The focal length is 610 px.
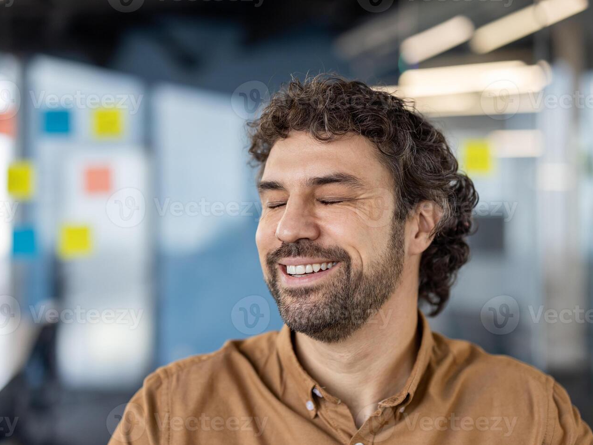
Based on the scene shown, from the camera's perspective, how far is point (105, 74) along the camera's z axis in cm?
293

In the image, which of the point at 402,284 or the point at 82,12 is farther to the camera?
the point at 82,12

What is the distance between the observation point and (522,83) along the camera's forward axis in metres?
2.82

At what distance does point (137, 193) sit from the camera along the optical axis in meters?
2.91

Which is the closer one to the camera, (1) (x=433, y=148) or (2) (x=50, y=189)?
(1) (x=433, y=148)

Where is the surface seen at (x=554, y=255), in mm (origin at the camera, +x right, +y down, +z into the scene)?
(1186, 152, 2813)

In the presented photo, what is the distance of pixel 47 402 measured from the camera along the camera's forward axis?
290cm

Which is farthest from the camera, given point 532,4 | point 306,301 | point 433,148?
point 532,4

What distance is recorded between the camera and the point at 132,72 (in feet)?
9.63

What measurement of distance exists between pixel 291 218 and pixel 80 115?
183 centimetres

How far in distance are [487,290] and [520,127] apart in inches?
30.3

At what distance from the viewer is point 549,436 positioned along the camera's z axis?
152cm

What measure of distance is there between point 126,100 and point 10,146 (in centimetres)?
60

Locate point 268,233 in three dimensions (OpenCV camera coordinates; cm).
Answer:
(-7, 3, 158)

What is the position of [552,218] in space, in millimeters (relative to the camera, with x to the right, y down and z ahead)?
(1174, -16, 2808)

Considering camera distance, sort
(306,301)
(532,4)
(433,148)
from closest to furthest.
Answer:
(306,301), (433,148), (532,4)

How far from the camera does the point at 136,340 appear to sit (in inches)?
115

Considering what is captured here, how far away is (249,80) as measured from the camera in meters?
2.93

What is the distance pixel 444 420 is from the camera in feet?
4.96

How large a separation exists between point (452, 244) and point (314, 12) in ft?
4.86

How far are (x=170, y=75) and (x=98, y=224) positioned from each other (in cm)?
80

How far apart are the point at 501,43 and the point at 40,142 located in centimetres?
224

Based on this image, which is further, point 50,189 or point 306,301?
point 50,189
